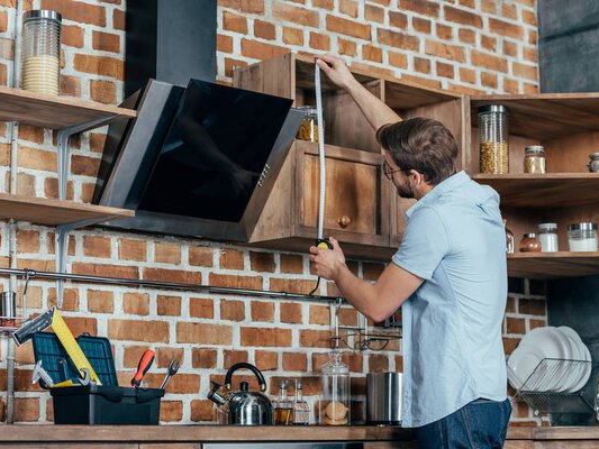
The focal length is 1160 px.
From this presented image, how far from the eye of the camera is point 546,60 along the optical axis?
4.95 meters

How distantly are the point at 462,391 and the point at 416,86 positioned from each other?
54.0 inches

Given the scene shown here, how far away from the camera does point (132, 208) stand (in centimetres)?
350

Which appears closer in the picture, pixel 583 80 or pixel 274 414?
pixel 274 414

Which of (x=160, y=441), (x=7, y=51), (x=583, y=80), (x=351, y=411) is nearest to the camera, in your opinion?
(x=160, y=441)

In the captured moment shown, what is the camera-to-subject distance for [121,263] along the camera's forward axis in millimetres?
3577

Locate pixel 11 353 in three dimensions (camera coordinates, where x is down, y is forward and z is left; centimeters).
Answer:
(37, 331, 82)

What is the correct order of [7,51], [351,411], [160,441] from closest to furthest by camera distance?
1. [160,441]
2. [7,51]
3. [351,411]

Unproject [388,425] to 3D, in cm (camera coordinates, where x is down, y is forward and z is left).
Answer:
(61, 353, -27)

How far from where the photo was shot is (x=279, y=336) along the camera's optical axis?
3933mm

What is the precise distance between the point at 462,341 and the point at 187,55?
126 cm

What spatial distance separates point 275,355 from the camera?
12.8 feet

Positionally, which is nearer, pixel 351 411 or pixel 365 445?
pixel 365 445

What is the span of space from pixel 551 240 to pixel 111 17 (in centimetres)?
185

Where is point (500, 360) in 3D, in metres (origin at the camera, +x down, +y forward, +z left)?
(0.36, 3.09, -0.54)

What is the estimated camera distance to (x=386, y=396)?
3930 mm

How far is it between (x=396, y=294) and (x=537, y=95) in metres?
1.44

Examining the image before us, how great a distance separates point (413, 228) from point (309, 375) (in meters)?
1.11

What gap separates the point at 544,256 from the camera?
4189 millimetres

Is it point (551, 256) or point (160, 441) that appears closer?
point (160, 441)

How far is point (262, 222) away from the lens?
3.74 metres

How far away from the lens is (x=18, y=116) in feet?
10.9

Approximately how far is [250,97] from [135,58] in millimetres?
423
